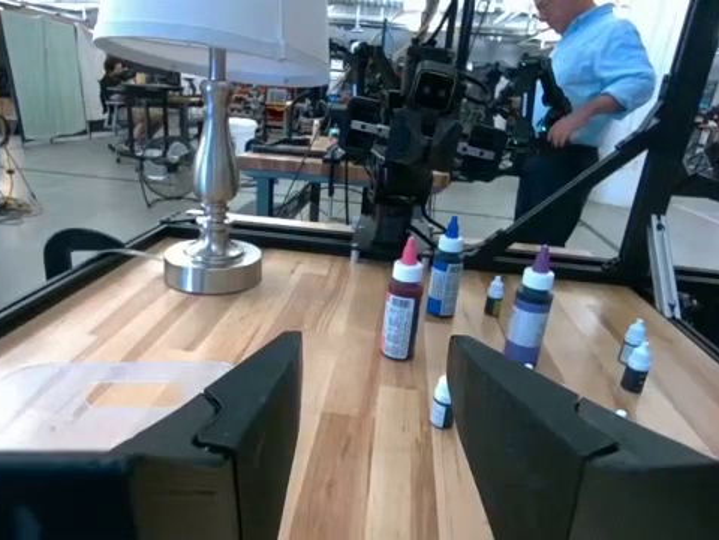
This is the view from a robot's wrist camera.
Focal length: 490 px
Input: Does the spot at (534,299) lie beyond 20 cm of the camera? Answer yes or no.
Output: Yes.
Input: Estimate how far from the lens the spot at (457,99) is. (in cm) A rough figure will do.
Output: Approx. 58 cm.
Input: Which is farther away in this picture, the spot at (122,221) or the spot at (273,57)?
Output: The spot at (122,221).
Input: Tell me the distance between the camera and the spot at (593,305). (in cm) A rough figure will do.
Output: Approx. 68 cm.
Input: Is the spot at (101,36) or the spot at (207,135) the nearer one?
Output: The spot at (101,36).
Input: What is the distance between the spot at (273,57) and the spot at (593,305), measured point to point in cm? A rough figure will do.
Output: Approx. 53 cm.
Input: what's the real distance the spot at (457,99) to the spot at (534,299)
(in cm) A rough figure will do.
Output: Approx. 26 cm.
